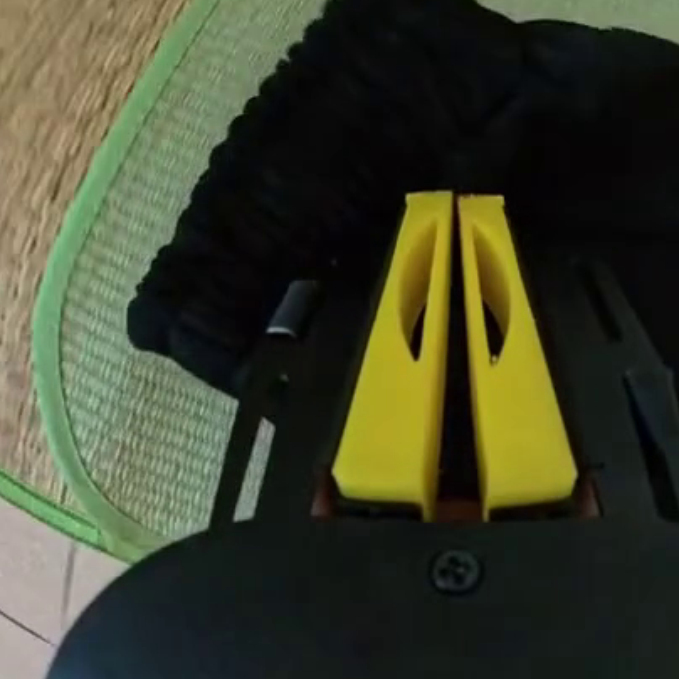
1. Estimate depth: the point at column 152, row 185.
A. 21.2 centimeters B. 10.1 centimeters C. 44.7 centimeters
A. 21.2 centimeters
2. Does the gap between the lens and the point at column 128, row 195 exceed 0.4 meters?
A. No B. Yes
A. No
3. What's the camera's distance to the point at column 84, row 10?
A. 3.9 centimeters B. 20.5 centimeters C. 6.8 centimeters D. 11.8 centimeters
B. 20.5 centimeters
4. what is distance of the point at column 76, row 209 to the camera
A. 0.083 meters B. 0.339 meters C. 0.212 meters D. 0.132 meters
C. 0.212 meters
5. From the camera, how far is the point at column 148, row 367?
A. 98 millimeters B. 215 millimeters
B. 215 millimeters
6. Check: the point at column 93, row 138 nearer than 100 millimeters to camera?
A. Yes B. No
B. No
